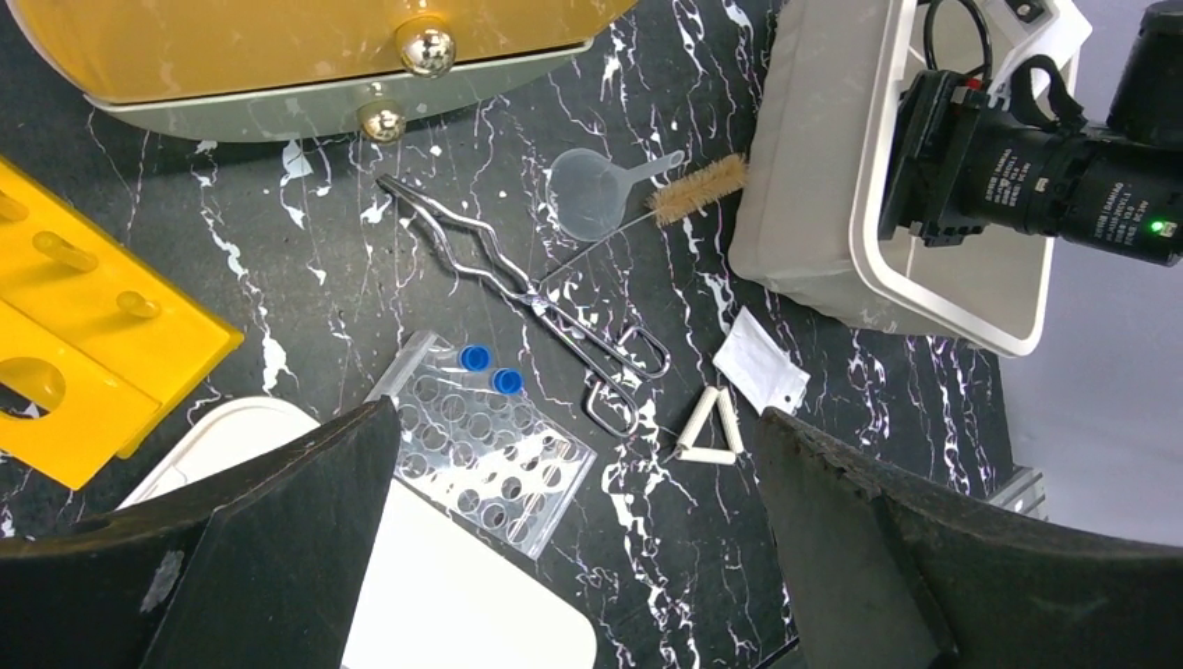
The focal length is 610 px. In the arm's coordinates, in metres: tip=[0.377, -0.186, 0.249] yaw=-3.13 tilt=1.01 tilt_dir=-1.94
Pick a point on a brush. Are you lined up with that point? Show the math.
Brush: at (703, 187)
Going straight down, the gripper lands at: (373, 380)
Offset right in the image ≈ 0.232 m
Offset up in the image ≈ 0.140 m
Image right, in the arm's axes = (cos(yaw), sin(yaw)) = (cos(-3.13), sin(-3.13)) = (-1.000, -0.012)
Image up, in the arm's axes = (-sin(yaw), cos(yaw)) = (0.012, -1.000)
Move = offset right * image right + offset up * image up = 0.232 * (-1.000, -0.012) + 0.140 * (0.012, -1.000) = (-0.230, -0.143) m
Target = tip + move = (0.377, -0.186) + (-0.230, -0.143) = (0.147, -0.329) m
Length of the move = sqrt((-0.230)^2 + (-0.143)^2) = 0.271 m
Lined up (within 0.02 m)? 0.271 >= 0.02, so no
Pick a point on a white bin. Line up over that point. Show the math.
White bin: at (893, 286)
Going straight down, the gripper lands at: (373, 380)
Offset right in the image ≈ 0.266 m
Offset up in the image ≈ 0.056 m
Image right, in the arm's axes = (cos(yaw), sin(yaw)) = (cos(-3.13), sin(-3.13)) = (-1.000, -0.012)
Image up, in the arm's axes = (-sin(yaw), cos(yaw)) = (0.012, -1.000)
Move = offset right * image right + offset up * image up = 0.266 * (-1.000, -0.012) + 0.056 * (0.012, -1.000) = (-0.265, -0.059) m
Target = tip + move = (0.377, -0.186) + (-0.265, -0.059) = (0.112, -0.245) m
Length of the move = sqrt((-0.265)^2 + (-0.059)^2) = 0.271 m
Lined up already (within 0.02 m)? 0.271 >= 0.02, so no
